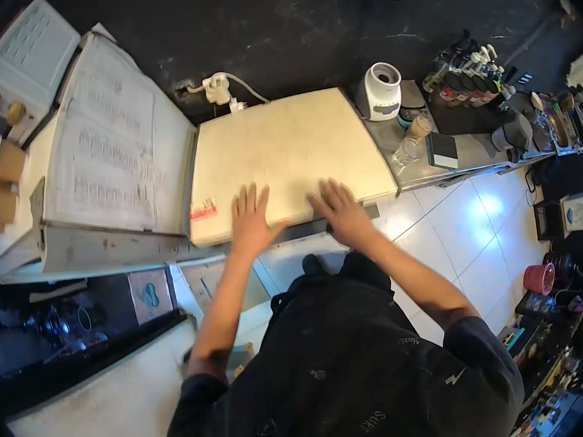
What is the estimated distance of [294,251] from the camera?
1.444 metres

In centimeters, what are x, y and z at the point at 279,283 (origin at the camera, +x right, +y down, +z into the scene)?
(-7.9, 42.9, 146.9)

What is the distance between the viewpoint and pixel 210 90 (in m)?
0.593

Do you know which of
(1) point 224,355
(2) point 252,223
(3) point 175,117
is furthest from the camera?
(3) point 175,117

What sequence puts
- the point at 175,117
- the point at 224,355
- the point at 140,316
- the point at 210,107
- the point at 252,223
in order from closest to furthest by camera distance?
the point at 224,355 < the point at 252,223 < the point at 175,117 < the point at 210,107 < the point at 140,316

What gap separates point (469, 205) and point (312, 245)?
125.3 cm

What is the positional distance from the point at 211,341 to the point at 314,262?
1.054 meters

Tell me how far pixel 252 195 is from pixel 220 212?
9.5 cm

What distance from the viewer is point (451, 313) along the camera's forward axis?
31.1 cm

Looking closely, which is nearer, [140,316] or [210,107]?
[210,107]

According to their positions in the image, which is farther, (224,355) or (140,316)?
(140,316)

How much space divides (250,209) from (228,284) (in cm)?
18.2

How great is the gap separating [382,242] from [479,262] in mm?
1689

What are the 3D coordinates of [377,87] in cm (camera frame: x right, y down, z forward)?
(30.1, -45.3, 66.2)

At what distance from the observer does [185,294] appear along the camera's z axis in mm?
1459

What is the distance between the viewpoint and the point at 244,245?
0.472m

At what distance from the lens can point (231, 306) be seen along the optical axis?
42.9 cm

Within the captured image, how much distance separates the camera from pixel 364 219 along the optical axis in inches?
18.74

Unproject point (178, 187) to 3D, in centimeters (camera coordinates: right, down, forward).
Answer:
(-35.0, -9.4, 64.8)

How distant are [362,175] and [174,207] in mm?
516

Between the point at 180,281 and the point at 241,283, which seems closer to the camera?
the point at 241,283

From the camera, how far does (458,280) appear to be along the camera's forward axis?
4.518 feet

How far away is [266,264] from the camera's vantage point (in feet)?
4.783
